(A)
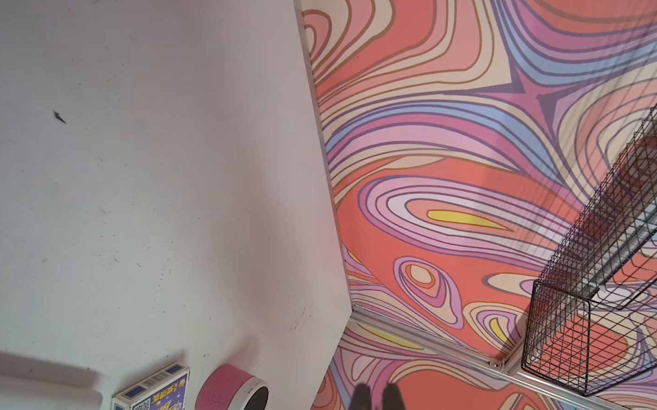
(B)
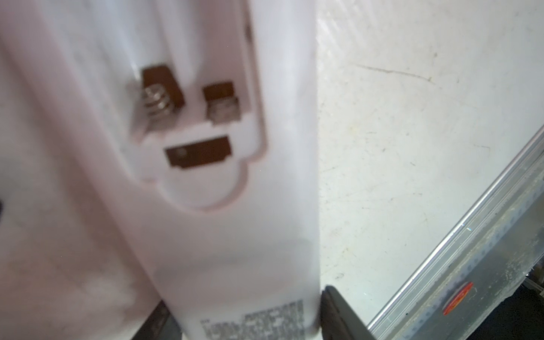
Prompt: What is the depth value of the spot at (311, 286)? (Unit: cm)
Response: 7.8

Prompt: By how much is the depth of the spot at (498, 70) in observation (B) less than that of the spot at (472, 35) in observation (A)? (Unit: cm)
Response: 20.1

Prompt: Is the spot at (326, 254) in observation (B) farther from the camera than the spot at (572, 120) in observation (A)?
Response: nope

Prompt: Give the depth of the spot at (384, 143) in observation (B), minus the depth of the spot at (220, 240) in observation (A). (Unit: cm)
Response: -22.9

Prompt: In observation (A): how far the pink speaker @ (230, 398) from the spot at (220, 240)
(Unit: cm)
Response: 16.7

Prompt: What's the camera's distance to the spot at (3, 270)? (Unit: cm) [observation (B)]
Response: 5.9

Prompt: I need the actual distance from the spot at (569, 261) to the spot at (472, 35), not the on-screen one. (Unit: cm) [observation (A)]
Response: 36.3

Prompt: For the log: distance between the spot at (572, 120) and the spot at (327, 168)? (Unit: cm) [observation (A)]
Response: 36.2

